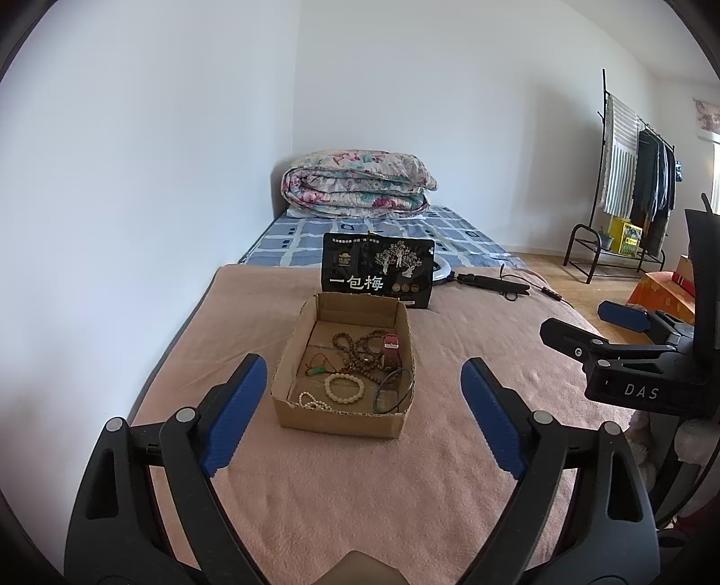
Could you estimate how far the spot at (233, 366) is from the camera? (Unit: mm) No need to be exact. 404 millimetres
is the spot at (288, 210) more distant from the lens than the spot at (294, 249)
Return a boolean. true
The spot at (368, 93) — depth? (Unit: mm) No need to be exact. 1419 millimetres
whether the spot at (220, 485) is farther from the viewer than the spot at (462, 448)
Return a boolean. false
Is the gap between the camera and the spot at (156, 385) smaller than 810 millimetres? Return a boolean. true
